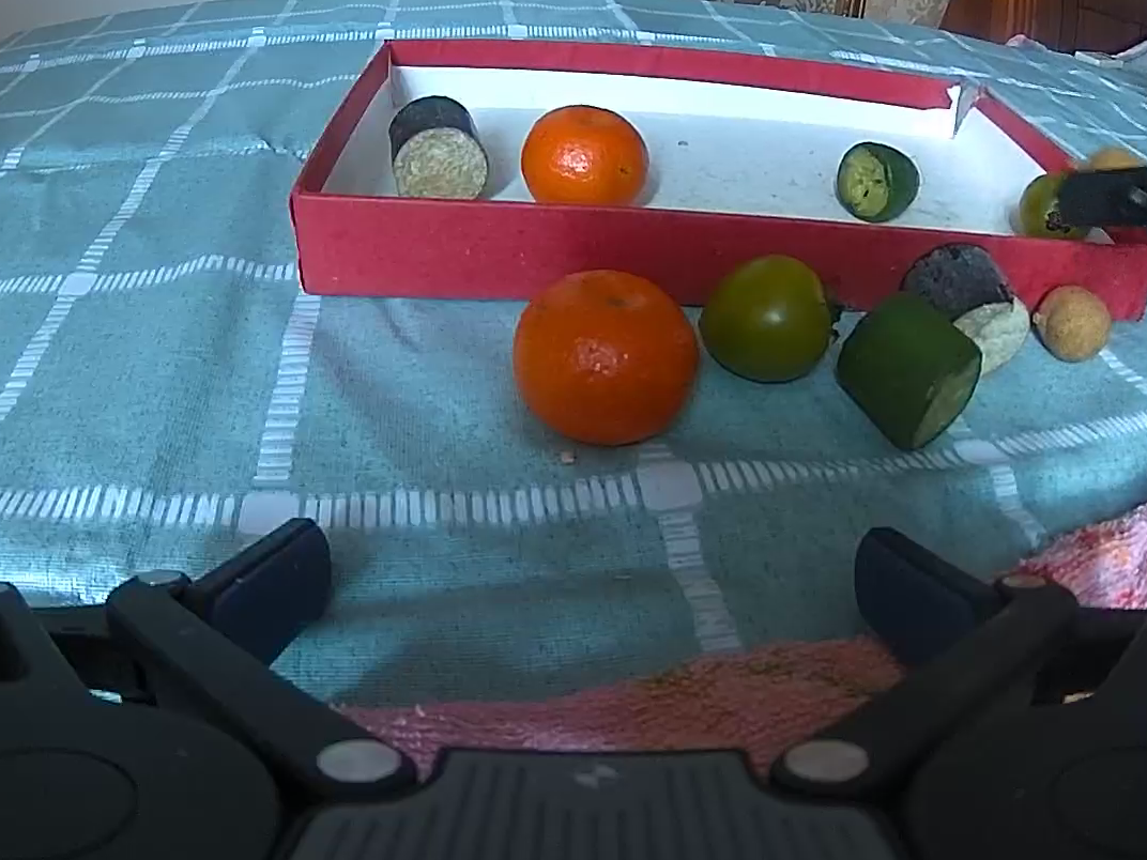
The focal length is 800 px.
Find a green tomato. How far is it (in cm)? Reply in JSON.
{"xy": [766, 321], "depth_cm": 20.1}
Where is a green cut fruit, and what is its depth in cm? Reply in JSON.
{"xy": [910, 369], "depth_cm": 18.6}
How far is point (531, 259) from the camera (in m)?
0.226
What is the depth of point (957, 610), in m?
0.098
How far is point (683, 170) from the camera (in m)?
0.325
